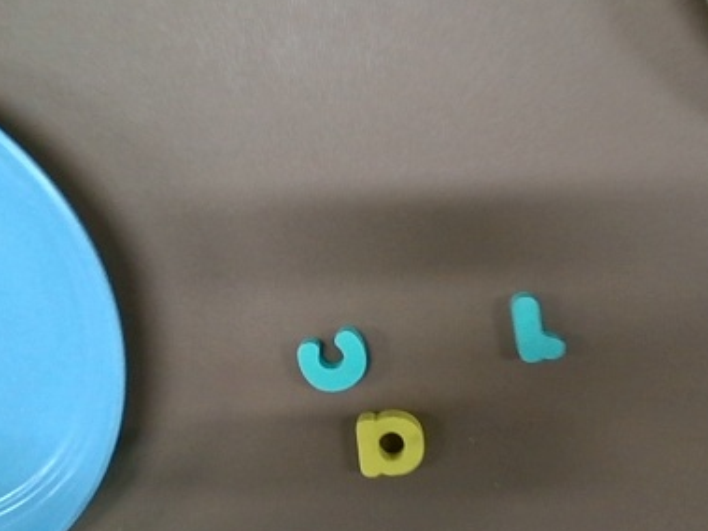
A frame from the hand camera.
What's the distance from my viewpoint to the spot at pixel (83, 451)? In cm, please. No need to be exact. About 26 cm.
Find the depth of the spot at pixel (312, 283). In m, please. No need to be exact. 0.27 m or so.
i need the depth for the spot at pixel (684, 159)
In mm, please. It's about 253 mm away.
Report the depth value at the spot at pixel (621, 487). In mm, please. 280 mm or so.
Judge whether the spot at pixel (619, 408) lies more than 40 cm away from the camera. nope
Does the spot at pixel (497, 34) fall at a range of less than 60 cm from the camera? yep
